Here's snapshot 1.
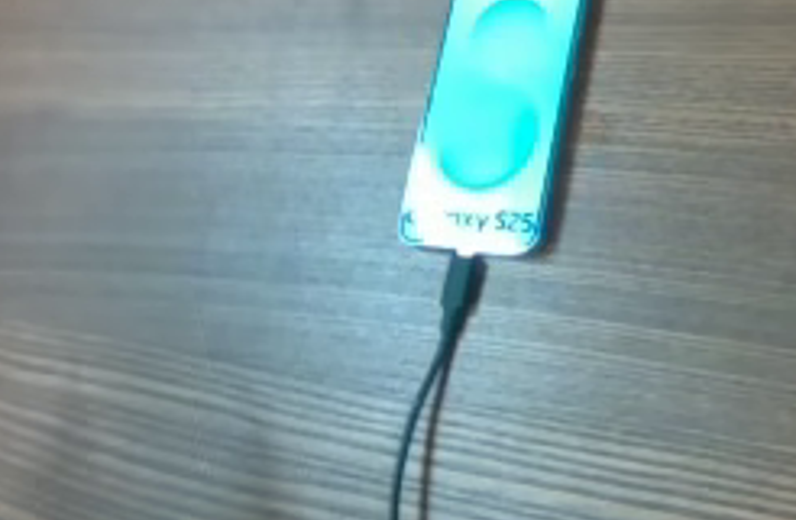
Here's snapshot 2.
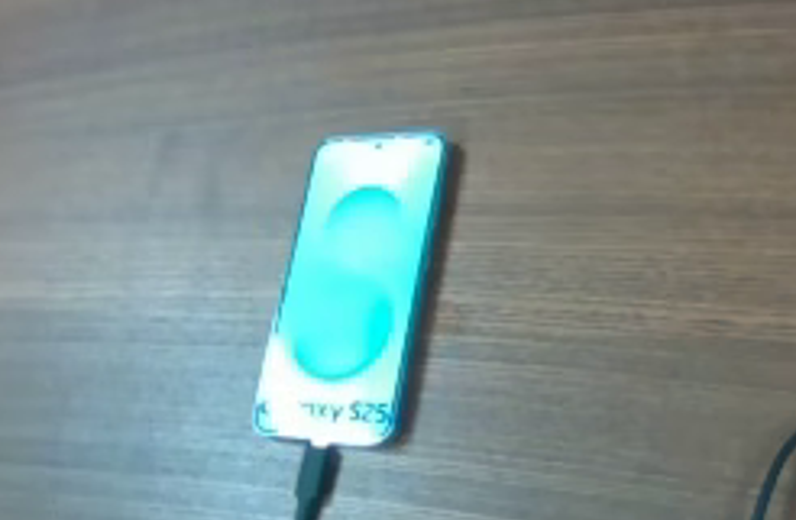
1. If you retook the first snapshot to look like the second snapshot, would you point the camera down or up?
Up
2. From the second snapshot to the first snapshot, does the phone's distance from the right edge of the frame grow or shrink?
Shrink
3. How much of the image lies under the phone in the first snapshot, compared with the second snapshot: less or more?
More
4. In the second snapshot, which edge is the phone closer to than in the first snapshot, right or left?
Left
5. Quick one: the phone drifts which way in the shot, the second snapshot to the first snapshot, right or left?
Right
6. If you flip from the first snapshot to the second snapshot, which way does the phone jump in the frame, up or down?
Down
